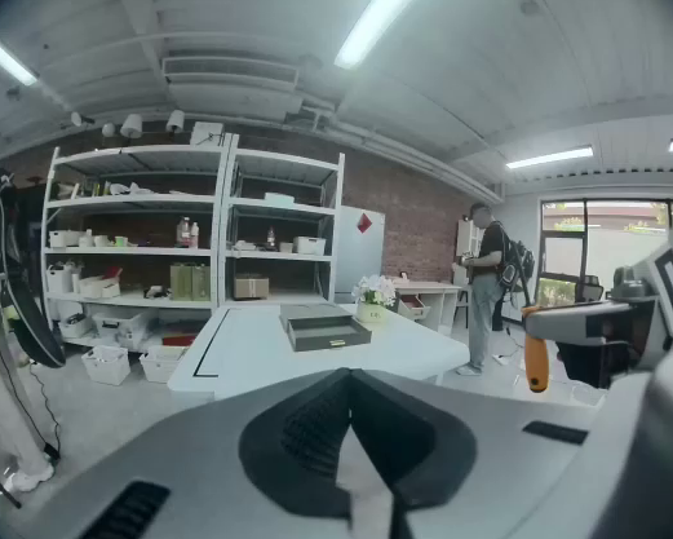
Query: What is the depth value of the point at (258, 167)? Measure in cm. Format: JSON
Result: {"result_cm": 173.6}
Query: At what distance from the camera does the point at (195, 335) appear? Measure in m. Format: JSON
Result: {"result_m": 1.491}
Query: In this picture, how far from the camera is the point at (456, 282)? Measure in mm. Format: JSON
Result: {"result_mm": 3247}
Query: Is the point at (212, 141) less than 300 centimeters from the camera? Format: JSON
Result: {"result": true}
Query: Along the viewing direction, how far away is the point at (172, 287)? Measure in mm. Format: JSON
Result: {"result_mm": 1297}
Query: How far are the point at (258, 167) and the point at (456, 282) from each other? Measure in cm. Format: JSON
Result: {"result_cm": 356.0}
